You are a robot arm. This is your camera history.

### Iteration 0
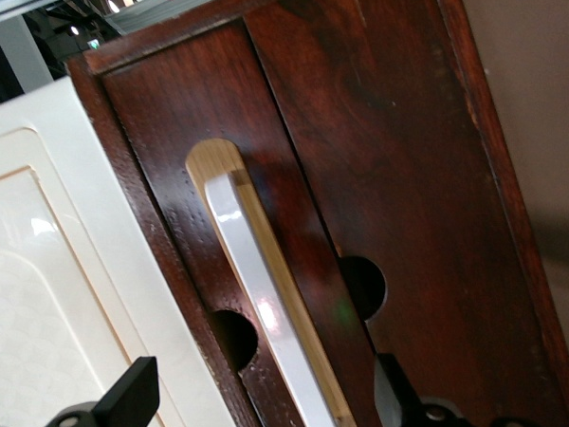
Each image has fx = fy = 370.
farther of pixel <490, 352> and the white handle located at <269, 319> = pixel <490, 352>

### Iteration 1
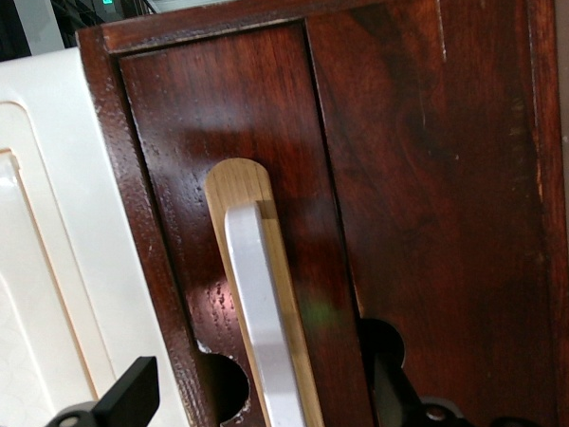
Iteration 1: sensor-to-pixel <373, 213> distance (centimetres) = 17.4

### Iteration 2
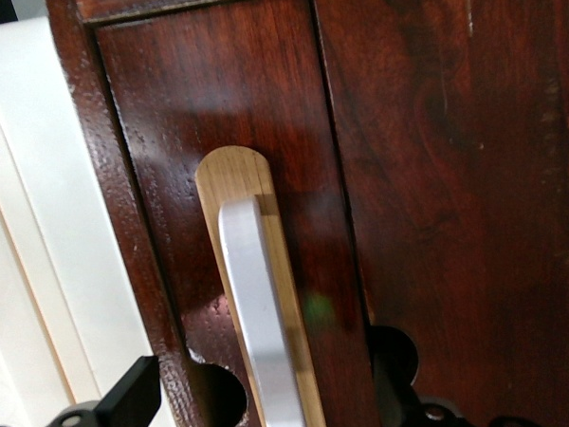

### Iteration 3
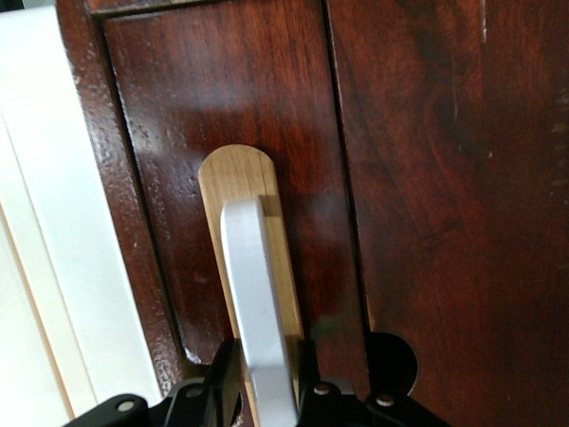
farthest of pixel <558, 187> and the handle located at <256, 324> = pixel <558, 187>
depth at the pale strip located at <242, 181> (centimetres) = 14.4
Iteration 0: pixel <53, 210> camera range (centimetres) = 20.6
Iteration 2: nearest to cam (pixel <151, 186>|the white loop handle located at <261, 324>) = white loop handle located at <261, 324>
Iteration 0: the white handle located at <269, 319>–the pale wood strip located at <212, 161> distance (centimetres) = 8.8
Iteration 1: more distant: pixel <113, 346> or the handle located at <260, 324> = pixel <113, 346>
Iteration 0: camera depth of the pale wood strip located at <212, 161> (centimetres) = 20.1
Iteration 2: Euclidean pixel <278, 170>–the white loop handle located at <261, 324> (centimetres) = 6.1
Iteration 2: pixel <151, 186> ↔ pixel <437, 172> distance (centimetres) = 11.8
